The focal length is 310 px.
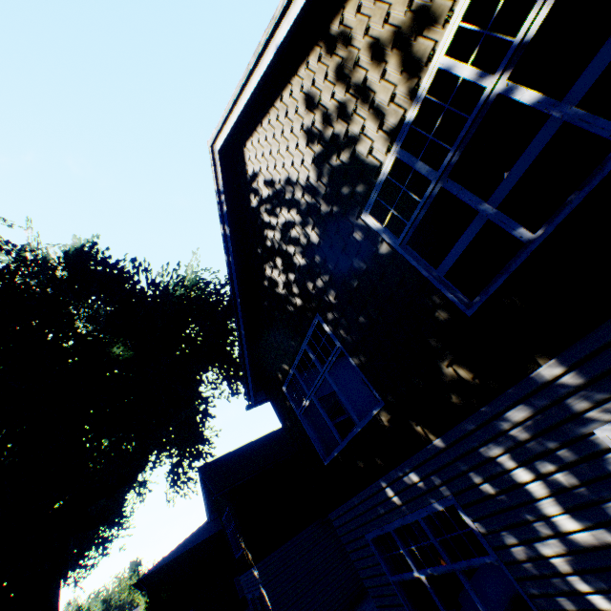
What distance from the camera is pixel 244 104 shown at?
19.2 ft

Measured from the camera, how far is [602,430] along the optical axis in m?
2.70

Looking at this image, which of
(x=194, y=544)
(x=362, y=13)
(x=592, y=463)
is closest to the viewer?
(x=592, y=463)

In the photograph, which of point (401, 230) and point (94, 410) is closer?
point (401, 230)

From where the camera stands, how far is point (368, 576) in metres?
6.30

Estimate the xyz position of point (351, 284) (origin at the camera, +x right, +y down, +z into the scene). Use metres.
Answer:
(0.76, -0.34, 5.00)

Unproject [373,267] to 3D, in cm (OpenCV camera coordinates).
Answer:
(101, -56, 454)

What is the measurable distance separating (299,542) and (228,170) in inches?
652

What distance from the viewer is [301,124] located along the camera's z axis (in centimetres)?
525

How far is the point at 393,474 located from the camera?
506 cm

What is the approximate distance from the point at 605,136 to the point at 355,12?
133 inches

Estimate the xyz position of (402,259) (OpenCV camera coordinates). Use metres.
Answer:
(1.30, -0.62, 4.09)

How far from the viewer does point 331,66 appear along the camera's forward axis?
444 centimetres

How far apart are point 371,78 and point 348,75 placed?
0.46 meters

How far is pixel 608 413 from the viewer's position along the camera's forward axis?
8.72 ft

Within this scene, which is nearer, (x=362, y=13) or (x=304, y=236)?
(x=362, y=13)

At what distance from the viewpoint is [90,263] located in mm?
22469

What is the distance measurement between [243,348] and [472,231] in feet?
22.8

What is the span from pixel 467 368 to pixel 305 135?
4418mm

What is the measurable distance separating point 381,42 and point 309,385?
313 inches

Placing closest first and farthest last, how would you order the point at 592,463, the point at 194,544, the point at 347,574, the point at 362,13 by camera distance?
the point at 592,463 → the point at 362,13 → the point at 347,574 → the point at 194,544

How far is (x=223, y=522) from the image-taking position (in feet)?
58.2

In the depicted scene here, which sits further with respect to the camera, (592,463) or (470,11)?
(470,11)
